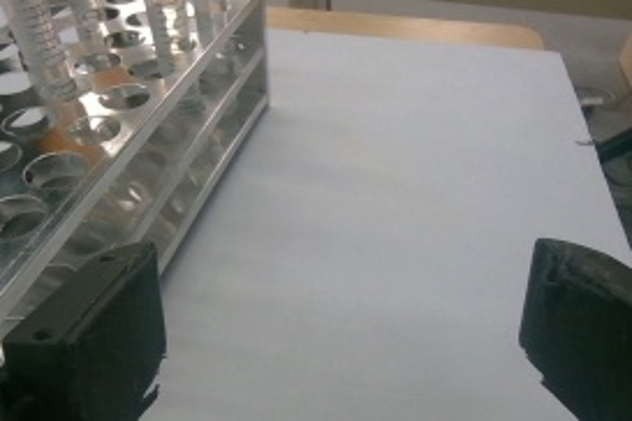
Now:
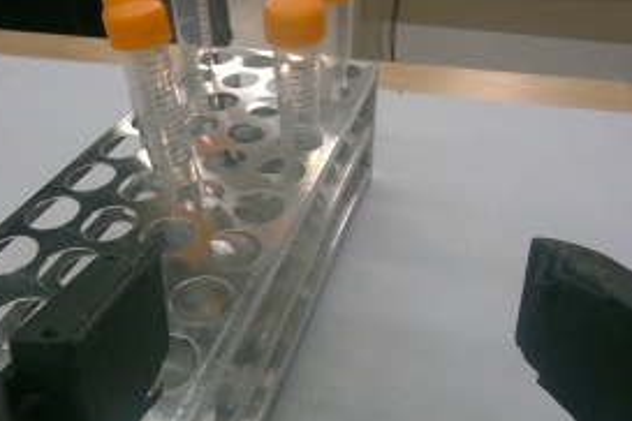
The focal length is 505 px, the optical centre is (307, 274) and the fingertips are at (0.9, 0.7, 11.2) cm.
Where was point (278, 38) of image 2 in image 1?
out of view
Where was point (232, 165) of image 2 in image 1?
[103, 65]
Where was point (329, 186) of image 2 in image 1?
[212, 98]
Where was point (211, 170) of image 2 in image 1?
[82, 69]
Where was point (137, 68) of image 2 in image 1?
out of view
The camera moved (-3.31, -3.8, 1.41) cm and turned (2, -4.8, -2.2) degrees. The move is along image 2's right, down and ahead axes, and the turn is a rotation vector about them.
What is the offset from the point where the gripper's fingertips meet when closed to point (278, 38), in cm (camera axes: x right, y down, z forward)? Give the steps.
Same point in image 1: out of view, so can't triangulate
Depth by eye ≈ 16.9 cm
Right of the camera = (x − centre x) × depth / focal length = (278 − 307) × 16.9 / 505 = -1.0 cm
Down from the camera = (y − centre y) × depth / focal length = (38 − 274) × 16.9 / 505 = -7.9 cm
Offset = (right, down, depth) − fingertips = (-1.0, -7.9, 16.9) − (0.9, 0.7, 11.2) = (-1.9, -8.6, 5.7) cm
Between the fingers? no
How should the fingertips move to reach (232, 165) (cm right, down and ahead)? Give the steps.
Same point in image 1: (103, 65)
Lens distortion: small
Without the rotation = (103, 65) rotated by (-2, 4.8, 2.2) degrees = (160, 84)
Shift in y = 84 − 165 = -81 px
Pixels from centre = 84 − 274 = -190 px
Depth = (focal length × move down − pixels from centre × move ahead) / shift = (505 × (-3.8) − (-190) × 1.41) / (-81) = (-1919 − (-267.9)) / (-81) = -1651.1 / (-81) = 20.4 cm
Right of the camera = (x − centre x) × depth / focal length = (232 − 307) × 20.4 / 505 = -3.0 cm
Down from the camera = (y − centre y) × depth / focal length = (165 − 274) × 20.4 / 505 = -4.4 cm
Offset = (right, down, depth) − fingertips = (-3.0, -4.4, 20.4) − (0.9, 0.7, 11.2) = (-3.9, -5.1, 9.2) cm
Between the fingers? no
